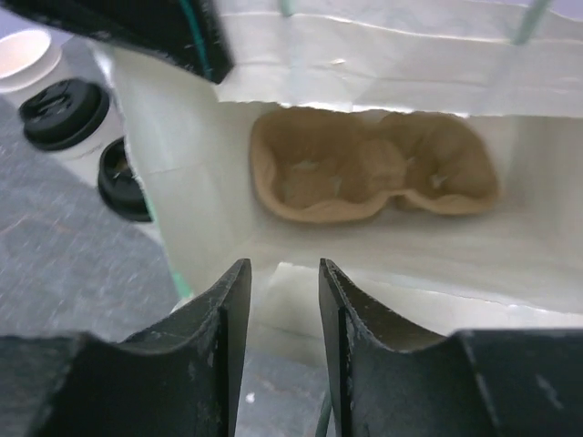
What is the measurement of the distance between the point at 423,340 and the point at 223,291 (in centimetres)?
6.0

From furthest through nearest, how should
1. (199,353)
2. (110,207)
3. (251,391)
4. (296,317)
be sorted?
(251,391), (110,207), (296,317), (199,353)

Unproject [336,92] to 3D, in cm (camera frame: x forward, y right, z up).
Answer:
(14.5, 1.9, 5.2)

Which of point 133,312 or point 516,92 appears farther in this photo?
point 133,312

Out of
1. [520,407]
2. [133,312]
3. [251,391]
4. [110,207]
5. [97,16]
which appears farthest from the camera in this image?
[133,312]

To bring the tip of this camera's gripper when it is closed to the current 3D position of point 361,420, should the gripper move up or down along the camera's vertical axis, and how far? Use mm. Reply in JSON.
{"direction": "down", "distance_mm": 19}

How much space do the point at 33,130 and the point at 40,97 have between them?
0.151 ft

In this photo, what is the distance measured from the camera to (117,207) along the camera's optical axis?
26.8cm

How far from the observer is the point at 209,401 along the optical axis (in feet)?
0.238

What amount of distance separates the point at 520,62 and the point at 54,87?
399mm

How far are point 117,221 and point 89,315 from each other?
4.31 inches

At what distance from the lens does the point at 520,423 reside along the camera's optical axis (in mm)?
29

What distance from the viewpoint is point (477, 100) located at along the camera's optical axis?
13.5 centimetres

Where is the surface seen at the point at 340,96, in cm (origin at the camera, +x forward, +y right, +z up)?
(14.7, 2.1, 5.0)

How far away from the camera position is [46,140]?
1.069 feet

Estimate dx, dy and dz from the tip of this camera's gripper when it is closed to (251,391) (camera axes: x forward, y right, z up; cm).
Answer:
(14.7, -3.0, -12.3)

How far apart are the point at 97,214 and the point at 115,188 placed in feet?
0.595

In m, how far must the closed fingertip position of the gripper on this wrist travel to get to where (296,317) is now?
0.032

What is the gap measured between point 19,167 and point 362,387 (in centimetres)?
57.9

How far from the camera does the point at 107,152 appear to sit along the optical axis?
0.927 ft

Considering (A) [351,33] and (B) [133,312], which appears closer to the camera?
(A) [351,33]

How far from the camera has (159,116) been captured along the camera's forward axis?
0.157 meters

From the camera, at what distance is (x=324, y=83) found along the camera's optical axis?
0.472 ft

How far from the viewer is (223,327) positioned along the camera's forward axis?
8.9 centimetres

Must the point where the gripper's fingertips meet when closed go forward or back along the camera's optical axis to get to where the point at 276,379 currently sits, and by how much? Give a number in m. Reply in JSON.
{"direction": "forward", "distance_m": 0.148}

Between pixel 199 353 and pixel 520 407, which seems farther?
pixel 199 353

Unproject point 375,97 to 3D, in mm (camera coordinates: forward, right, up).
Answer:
(143, 35, 49)
